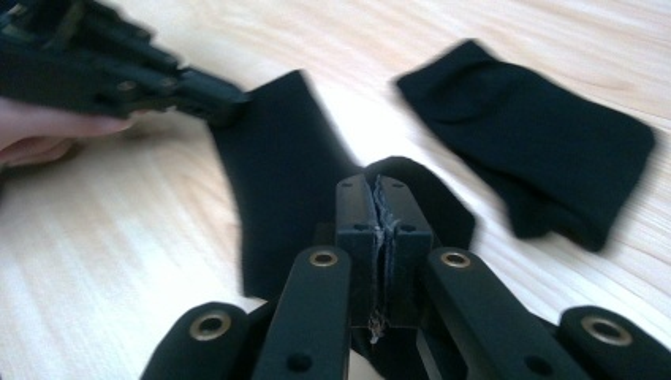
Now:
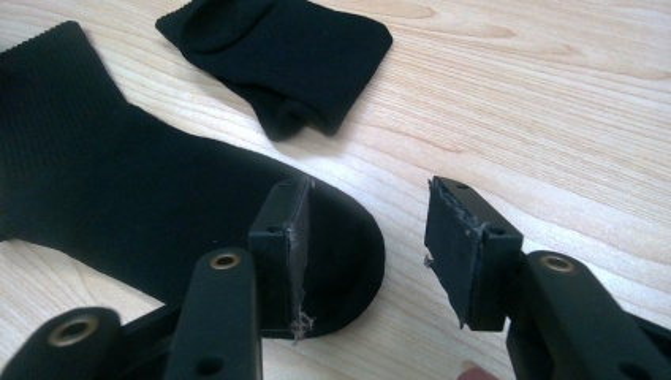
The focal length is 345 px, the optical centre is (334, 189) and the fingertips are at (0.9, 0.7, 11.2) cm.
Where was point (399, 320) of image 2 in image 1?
out of view
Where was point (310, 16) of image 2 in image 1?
[565, 104]
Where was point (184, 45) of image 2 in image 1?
[423, 108]
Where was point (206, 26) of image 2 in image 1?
[445, 92]
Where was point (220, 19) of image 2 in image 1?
[464, 89]
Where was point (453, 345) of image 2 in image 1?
out of view
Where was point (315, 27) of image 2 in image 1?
[573, 119]
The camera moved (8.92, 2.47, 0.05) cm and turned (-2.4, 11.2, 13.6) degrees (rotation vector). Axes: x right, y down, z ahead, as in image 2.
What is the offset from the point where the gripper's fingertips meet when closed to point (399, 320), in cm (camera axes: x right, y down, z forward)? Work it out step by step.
Match in image 1: out of view, so can't triangulate
Depth by eye ≈ 14.0 cm
Right of the camera = (x - centre x) × depth / focal length = (399 - 334) × 14.0 / 345 = 2.6 cm
Down from the camera = (y - centre y) × depth / focal length = (320 - 189) × 14.0 / 345 = 5.3 cm
Offset = (right, down, depth) - fingertips = (2.6, 5.3, 14.0) - (0.9, 0.7, 11.2) = (1.7, 4.6, 2.8) cm
Between the fingers? no
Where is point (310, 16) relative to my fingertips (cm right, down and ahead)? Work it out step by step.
Match in image 1: (565, 104)
Lens distortion: small
Corrected for the turn = (565, 104) rotated by (2.4, -11.2, -13.6) degrees = (456, 57)
Parallax in x = 456 - 310 = 146 px
Pixels from centre = 456 - 334 = 122 px
Depth = (focal length × move right - pixels from centre × move ahead) / parallax = (345 × 8.92 - 122 × 0.05) / 146 = (3077.4 - 6.1) / 146 = 3071.3 / 146 = 21.0 cm
Right of the camera = (x - centre x) × depth / focal length = (310 - 334) × 21.0 / 345 = -1.5 cm
Down from the camera = (y - centre y) × depth / focal length = (16 - 189) × 21.0 / 345 = -10.5 cm
Offset = (right, down, depth) - fingertips = (-1.5, -10.5, 21.0) - (0.9, 0.7, 11.2) = (-2.4, -11.2, 9.8) cm
Between the fingers? no
